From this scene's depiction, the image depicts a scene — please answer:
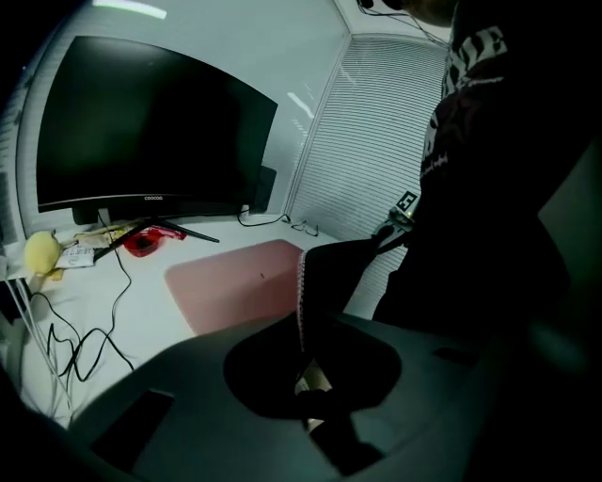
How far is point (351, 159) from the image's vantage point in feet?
2.407

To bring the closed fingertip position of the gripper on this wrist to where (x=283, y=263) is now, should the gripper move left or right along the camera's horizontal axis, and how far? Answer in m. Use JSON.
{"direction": "left", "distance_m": 0.063}

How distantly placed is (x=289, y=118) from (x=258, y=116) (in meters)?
0.408

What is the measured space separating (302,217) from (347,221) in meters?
0.308

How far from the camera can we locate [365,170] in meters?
0.709

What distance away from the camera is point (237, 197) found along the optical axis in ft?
1.408

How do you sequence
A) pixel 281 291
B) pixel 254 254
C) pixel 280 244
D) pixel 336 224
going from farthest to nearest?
pixel 336 224, pixel 280 244, pixel 254 254, pixel 281 291

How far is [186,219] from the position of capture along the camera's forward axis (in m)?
0.430

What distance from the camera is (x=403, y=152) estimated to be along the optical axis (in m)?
0.586

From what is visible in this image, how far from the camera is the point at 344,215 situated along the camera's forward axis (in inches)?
32.02

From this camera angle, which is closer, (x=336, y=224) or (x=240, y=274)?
(x=240, y=274)

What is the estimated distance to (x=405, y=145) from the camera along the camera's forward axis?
1.874 feet

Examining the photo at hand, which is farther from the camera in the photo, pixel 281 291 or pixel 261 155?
pixel 261 155

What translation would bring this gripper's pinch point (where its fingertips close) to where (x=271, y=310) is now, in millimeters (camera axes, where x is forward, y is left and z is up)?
(131, 65, -74)

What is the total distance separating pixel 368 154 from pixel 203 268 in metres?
0.894

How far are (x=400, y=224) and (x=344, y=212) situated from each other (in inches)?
19.39

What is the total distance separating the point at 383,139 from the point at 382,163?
0.140m

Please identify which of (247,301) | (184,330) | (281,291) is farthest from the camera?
(281,291)

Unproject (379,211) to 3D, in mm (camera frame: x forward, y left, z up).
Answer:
(711, -418, 160)

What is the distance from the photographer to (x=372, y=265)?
75.1 centimetres

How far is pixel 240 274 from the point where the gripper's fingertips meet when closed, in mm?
240

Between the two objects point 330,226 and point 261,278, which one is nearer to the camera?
point 261,278

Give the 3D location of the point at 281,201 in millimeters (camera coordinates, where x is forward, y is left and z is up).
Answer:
(927, 141, 260)

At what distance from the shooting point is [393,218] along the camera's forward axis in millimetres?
359

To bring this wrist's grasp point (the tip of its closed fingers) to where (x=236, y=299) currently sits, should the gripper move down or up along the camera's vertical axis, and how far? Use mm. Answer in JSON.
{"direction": "down", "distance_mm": 54}

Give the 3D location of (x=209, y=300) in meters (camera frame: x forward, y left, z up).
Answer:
(0.208, 0.160, -0.103)

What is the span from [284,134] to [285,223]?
501 mm
